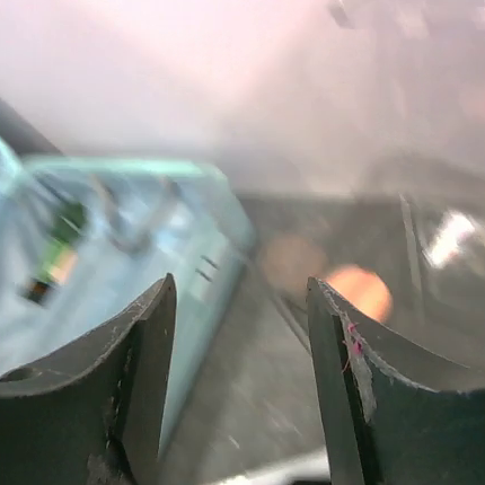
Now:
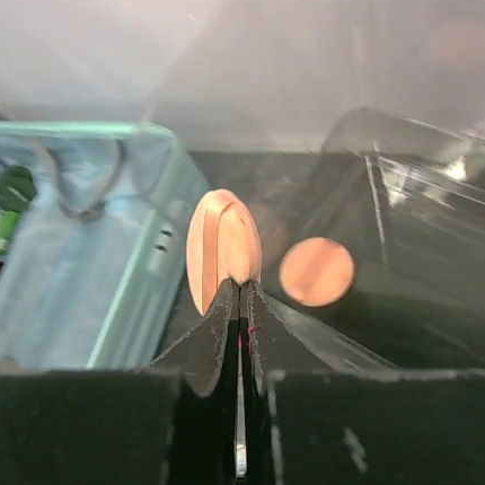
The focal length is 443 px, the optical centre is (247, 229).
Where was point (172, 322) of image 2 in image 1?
[210, 352]
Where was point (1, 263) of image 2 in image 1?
[51, 288]
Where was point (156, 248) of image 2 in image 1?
[201, 276]
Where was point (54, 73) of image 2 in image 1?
[117, 117]
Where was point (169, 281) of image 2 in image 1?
[212, 311]
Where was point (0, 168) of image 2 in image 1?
[57, 202]
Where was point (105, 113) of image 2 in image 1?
[158, 155]
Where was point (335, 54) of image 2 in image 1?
[375, 105]
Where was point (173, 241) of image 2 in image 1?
[217, 273]
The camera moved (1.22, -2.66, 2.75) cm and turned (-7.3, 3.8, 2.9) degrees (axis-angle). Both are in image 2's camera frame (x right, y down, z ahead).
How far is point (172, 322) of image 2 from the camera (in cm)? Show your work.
In image 1: (210, 352)
Lens distortion: small
Corrected for the turn = (210, 352) rotated by (7.3, -3.8, -2.9) degrees = (186, 296)
Parallax in y = 296 - 322 = -26 px
Pixels from centre = 296 - 229 = 67 px
Depth = (focal length · move down - pixels from centre · move ahead) / parallax = (443 · (-2.66) - 67 · 2.75) / (-26) = (-1178.38 - 184.25) / (-26) = -1362.63 / (-26) = 52.4 cm
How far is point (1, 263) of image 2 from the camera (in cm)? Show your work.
In image 1: (51, 288)
Lens distortion: small
Corrected for the turn = (51, 288) rotated by (7.3, -3.8, -2.9) degrees = (19, 243)
Parallax in y = 243 - 263 = -20 px
Pixels from centre = 243 - 229 = 14 px
Depth = (focal length · move down - pixels from centre · move ahead) / parallax = (443 · (-2.66) - 14 · 2.75) / (-20) = (-1178.38 - 38.5) / (-20) = -1216.88 / (-20) = 60.8 cm
